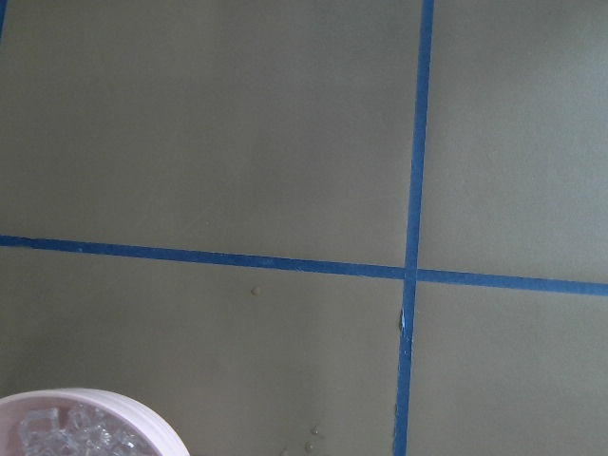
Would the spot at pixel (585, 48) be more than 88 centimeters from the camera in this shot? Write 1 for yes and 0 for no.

0

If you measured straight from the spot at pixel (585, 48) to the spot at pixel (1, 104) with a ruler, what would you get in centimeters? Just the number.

52.8

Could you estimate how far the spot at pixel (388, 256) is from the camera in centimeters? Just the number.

37.1

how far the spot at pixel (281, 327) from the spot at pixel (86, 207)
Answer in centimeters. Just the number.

20.5

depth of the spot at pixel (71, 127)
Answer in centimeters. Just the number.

40.3

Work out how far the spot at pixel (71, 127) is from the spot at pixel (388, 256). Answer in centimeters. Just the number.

30.9

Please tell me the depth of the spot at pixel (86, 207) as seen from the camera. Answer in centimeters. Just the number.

39.5

